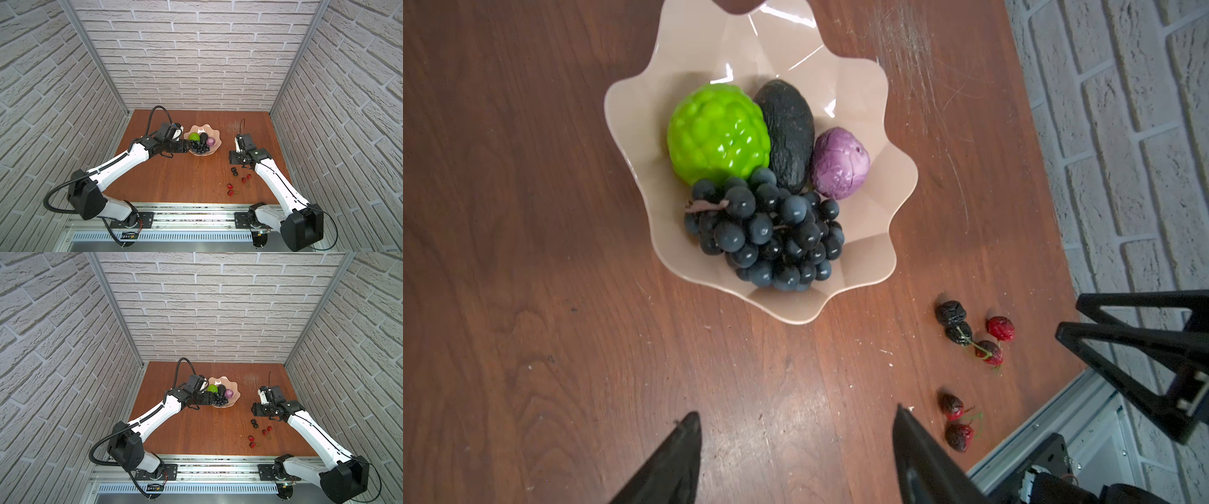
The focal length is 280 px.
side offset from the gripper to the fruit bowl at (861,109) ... 0.067m to the right
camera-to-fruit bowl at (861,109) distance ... 0.295m
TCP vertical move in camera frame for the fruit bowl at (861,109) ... up
